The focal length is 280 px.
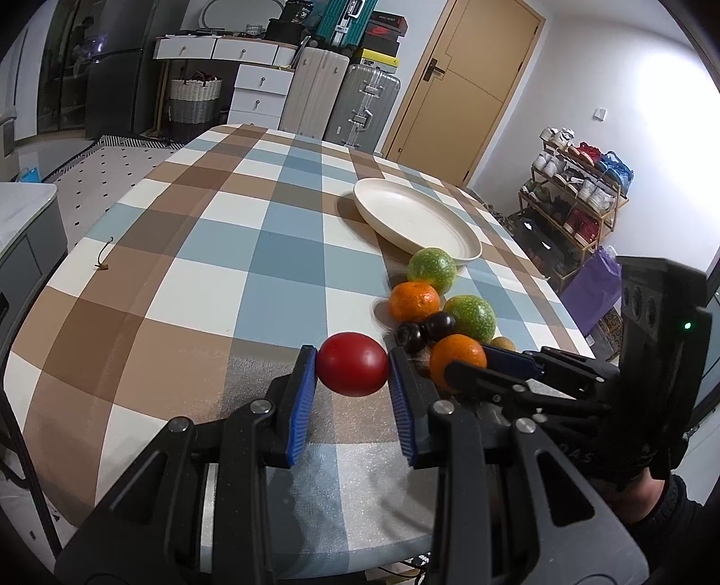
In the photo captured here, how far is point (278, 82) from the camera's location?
1508 millimetres

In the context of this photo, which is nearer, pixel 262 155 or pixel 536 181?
pixel 262 155

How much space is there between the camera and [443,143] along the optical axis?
2.425 metres

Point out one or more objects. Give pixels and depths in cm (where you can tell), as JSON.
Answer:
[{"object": "shoe rack", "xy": [572, 198], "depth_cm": 138.4}, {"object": "purple bag", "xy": [592, 288]}, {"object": "table", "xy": [252, 252], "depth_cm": 26.2}, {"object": "red tomato", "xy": [352, 370], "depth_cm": 10.8}]

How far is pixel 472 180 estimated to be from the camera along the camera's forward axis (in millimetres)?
2740

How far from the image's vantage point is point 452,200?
26.68 inches

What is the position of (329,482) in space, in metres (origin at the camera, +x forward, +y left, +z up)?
(0.133, 0.014, -0.120)

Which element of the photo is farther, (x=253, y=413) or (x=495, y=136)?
(x=495, y=136)

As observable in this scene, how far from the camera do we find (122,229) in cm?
21.4

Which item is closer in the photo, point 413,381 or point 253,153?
point 413,381

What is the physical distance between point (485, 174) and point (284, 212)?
295.3 cm

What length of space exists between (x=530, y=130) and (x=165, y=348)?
303.2 cm

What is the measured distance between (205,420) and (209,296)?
0.340 feet

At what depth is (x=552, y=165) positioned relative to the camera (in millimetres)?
1431

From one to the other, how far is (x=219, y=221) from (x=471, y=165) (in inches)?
117.87

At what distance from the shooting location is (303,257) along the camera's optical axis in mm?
283

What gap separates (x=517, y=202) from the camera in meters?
2.163

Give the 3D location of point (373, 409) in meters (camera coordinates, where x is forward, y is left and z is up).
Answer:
(0.183, -0.015, -0.091)
